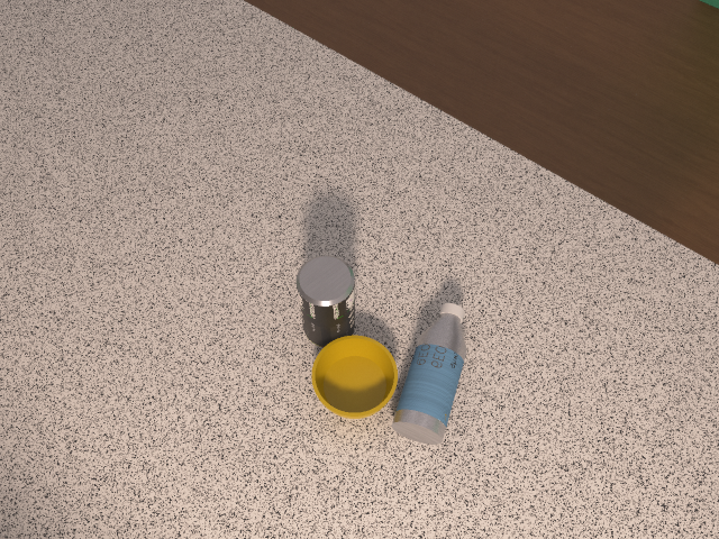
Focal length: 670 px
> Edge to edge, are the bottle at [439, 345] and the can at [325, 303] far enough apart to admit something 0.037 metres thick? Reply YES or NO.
YES
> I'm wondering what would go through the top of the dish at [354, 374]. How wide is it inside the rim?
0.092 metres
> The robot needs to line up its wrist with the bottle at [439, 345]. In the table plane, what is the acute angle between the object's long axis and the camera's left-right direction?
72 degrees
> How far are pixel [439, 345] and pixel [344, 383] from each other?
0.126 metres
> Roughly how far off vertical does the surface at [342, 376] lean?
90 degrees
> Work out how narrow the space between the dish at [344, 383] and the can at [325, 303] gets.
0.005 metres
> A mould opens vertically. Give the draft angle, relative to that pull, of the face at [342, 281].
90 degrees
